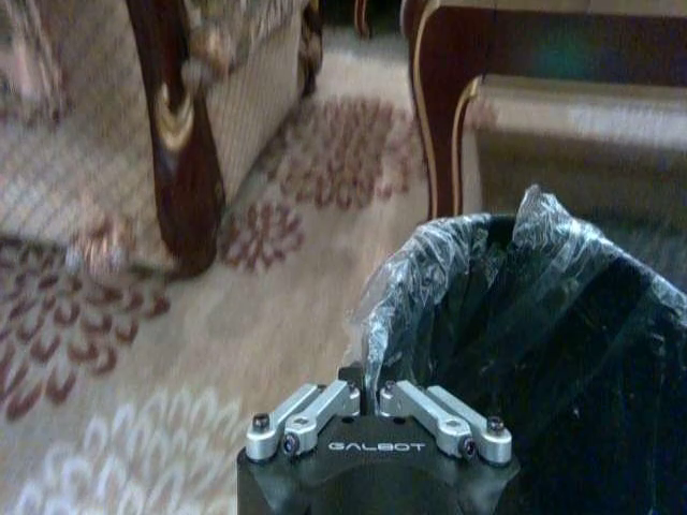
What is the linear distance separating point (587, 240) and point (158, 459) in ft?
1.87

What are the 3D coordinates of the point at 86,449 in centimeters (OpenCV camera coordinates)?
(-39.5, 21.6, 51.8)

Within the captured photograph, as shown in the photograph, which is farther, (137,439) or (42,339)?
(42,339)

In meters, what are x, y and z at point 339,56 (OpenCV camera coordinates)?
(-0.041, -0.683, 1.572)

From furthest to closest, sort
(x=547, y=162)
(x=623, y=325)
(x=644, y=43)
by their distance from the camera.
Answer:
(x=547, y=162) → (x=644, y=43) → (x=623, y=325)

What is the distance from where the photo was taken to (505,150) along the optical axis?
106.0 cm

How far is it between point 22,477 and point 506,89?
832 millimetres

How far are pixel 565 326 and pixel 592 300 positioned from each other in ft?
0.07

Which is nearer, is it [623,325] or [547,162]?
[623,325]

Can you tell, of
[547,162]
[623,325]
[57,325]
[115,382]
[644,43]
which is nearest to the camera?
[623,325]

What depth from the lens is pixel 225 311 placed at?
686 mm

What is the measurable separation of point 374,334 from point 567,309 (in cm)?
13.4

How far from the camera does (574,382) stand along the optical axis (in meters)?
0.22

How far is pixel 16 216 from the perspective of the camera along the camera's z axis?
682 millimetres

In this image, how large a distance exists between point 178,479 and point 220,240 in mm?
426

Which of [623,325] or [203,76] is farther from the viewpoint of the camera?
[203,76]

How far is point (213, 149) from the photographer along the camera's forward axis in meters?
0.72

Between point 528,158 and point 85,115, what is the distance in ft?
3.52

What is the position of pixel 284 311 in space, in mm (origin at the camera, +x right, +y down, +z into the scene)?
(-125, 79, 685)

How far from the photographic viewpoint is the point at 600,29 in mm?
474

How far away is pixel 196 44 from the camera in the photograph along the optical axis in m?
0.57

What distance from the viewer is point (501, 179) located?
96.6cm

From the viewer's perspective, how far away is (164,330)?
657mm
